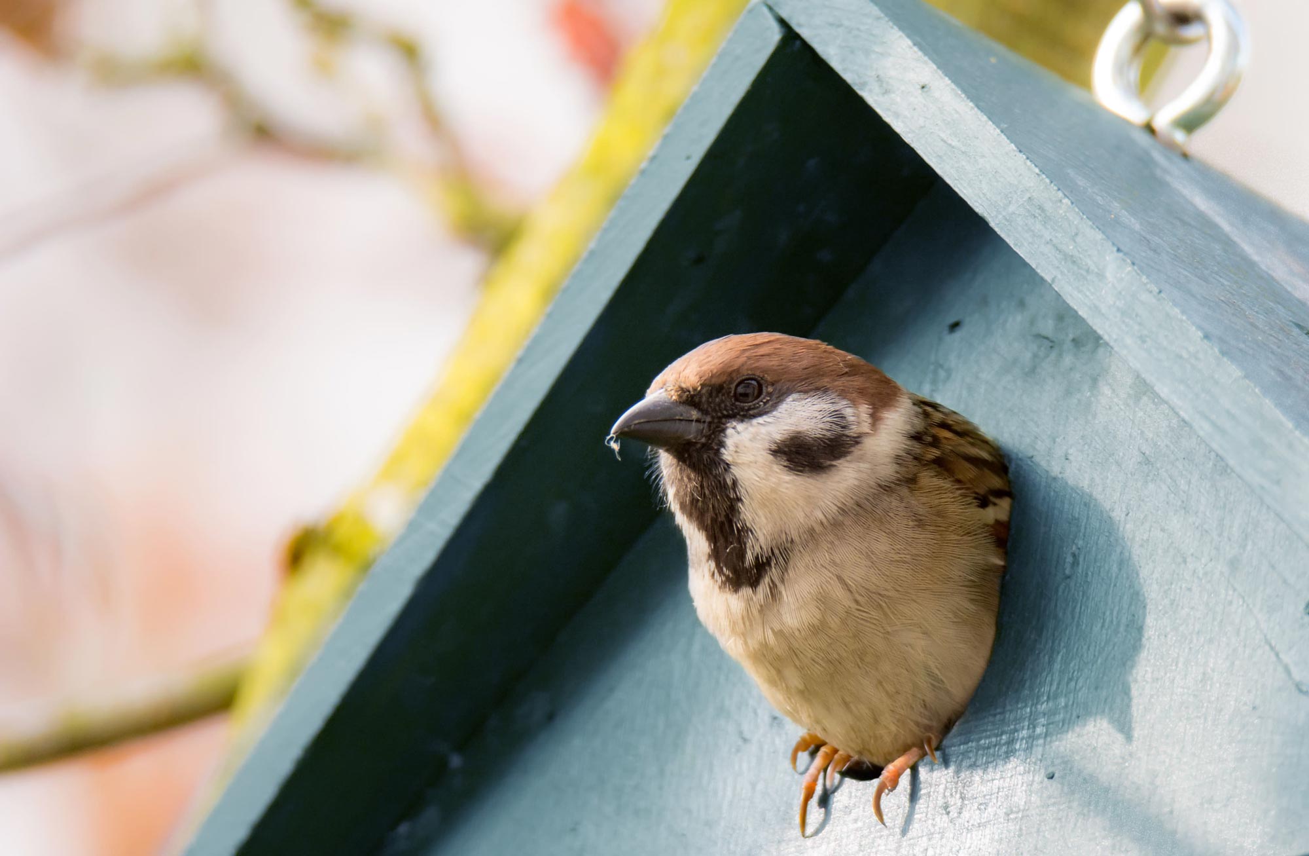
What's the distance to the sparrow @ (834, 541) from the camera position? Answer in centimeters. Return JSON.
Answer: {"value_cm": 24.2}
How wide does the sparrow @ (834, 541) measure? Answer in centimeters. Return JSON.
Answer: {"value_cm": 5.6}
